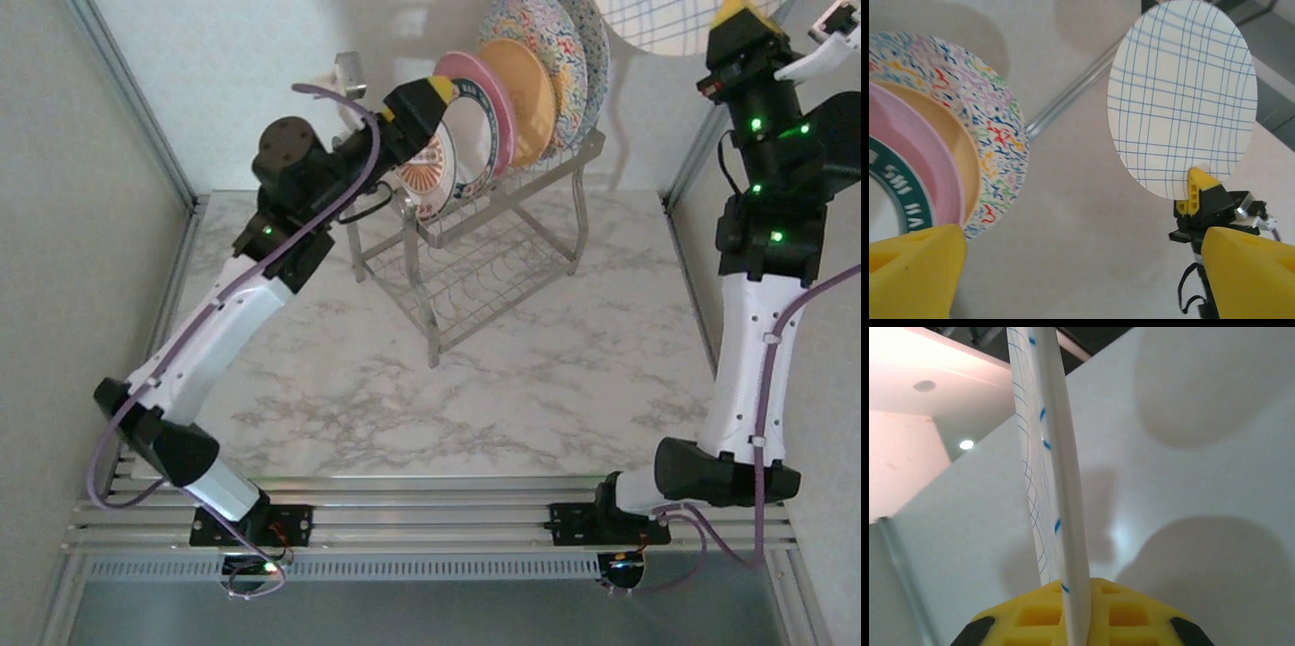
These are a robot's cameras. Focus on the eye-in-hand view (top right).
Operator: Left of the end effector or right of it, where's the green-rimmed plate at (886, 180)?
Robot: Left, as far as I can tell.
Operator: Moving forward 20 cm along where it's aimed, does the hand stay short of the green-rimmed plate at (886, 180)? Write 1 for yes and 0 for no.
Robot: 0
